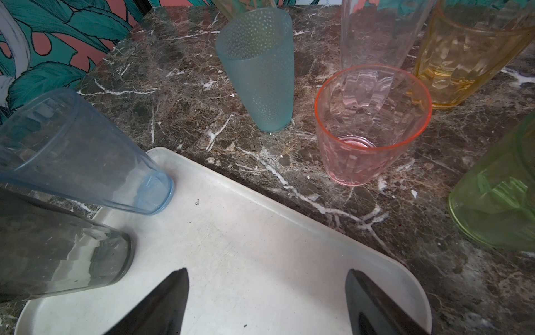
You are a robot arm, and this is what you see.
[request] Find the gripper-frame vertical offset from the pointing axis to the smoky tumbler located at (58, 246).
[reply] down: 0.040 m
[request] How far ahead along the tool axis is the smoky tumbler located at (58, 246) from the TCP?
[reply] 0.061 m
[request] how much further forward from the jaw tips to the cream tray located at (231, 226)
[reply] 0.113 m
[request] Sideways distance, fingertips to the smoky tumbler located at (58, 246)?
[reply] left: 0.180 m
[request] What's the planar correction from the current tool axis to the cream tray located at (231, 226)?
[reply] left: 0.037 m; down: 0.067 m
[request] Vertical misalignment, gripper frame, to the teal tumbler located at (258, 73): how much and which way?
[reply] up: 0.087 m
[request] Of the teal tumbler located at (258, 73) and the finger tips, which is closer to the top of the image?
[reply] the teal tumbler located at (258, 73)
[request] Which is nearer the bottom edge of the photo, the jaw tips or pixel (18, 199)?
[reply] the jaw tips
